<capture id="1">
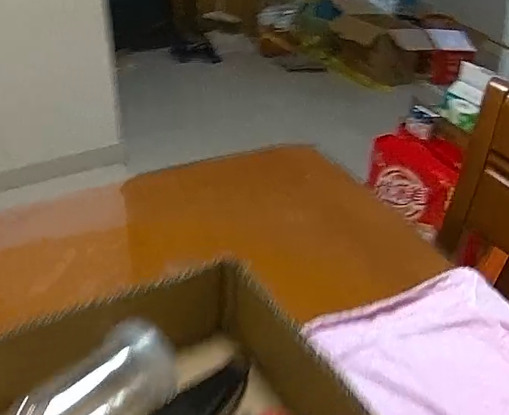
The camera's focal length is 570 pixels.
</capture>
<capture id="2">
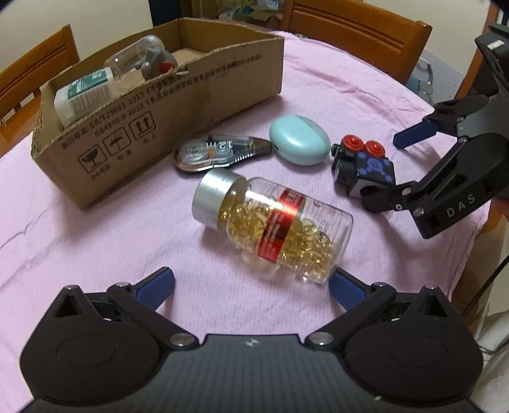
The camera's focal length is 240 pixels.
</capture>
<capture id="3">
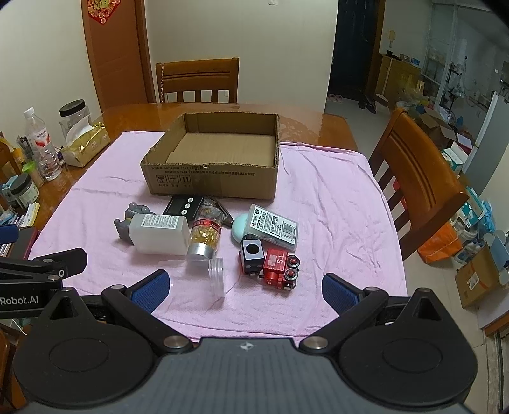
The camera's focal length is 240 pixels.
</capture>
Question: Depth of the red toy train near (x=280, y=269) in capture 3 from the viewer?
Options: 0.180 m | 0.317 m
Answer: 0.317 m

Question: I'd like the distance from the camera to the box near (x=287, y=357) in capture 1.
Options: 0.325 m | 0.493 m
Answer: 0.325 m

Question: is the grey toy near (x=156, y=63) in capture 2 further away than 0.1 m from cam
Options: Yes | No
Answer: Yes

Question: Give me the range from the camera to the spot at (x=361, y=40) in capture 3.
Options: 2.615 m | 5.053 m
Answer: 2.615 m

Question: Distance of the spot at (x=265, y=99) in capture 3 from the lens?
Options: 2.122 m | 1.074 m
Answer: 2.122 m

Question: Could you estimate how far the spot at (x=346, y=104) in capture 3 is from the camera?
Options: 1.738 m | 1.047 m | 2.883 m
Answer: 2.883 m

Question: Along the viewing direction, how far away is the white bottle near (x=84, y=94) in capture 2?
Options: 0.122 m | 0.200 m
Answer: 0.200 m

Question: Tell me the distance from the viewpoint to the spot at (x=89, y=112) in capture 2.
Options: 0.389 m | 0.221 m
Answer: 0.221 m

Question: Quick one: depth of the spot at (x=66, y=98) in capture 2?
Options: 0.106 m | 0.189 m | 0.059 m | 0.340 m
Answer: 0.189 m

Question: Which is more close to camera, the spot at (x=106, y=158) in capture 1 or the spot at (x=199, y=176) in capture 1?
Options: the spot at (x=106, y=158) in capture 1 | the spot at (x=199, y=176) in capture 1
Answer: the spot at (x=199, y=176) in capture 1

